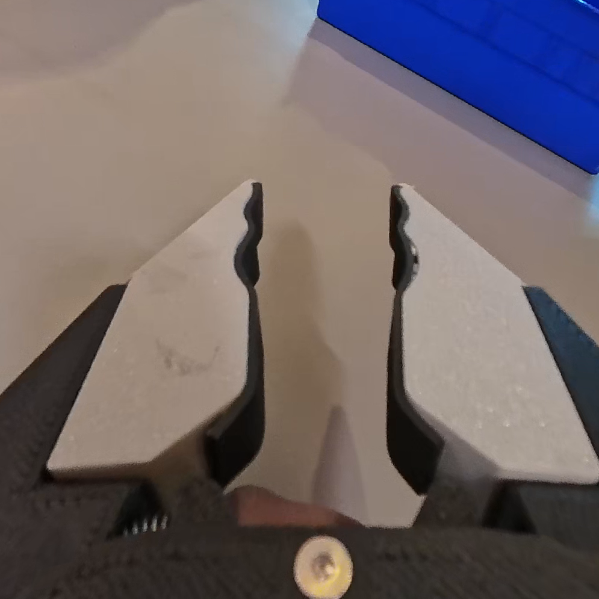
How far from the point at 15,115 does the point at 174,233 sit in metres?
0.10

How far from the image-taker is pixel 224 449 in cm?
7.5

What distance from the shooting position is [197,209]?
22.8cm

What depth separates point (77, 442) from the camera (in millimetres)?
71

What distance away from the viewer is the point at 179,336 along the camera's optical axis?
0.280 feet

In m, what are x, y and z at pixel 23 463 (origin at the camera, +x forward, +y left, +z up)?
(0.070, 0.035, -0.020)

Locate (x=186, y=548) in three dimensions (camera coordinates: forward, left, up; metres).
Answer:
(0.057, 0.011, -0.025)

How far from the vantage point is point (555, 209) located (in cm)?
31.4

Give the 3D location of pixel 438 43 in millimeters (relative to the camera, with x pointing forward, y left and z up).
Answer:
(338, -108, 199)

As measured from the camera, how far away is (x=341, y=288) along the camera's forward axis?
0.740 ft

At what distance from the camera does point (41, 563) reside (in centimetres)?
6.1

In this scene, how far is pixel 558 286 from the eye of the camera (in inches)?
10.59

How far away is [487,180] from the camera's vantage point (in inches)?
12.24

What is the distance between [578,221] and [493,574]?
0.32 metres
